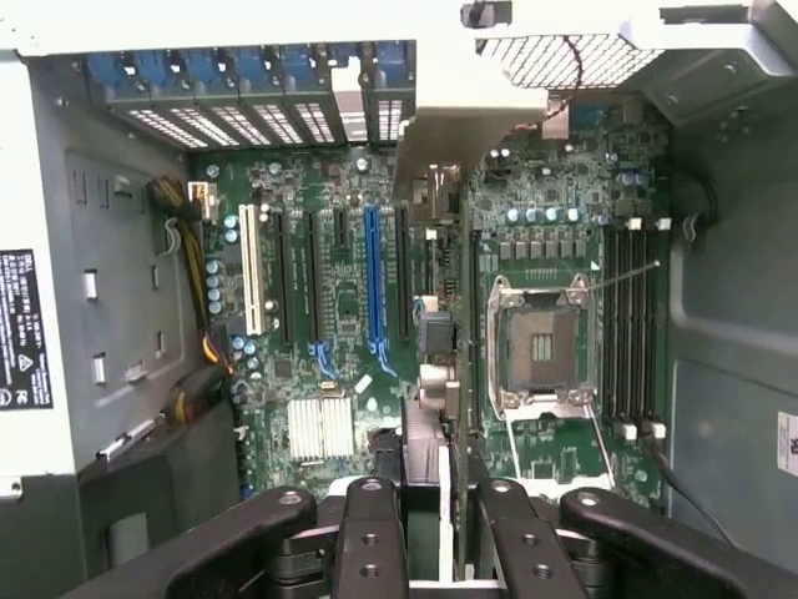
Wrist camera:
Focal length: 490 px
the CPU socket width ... 77mm.
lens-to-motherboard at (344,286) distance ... 339mm.
